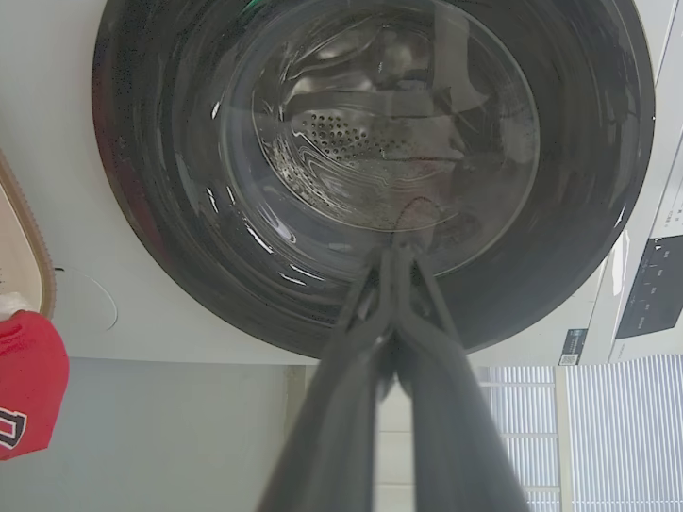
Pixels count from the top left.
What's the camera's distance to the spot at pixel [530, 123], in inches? 16.2 in
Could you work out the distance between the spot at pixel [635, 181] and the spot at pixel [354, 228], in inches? 12.0 in
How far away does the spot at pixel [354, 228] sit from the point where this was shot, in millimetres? 550 mm
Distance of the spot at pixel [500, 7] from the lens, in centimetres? 34.0 cm
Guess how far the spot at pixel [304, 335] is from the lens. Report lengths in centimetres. 53.6 cm
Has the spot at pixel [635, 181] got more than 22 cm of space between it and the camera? Yes
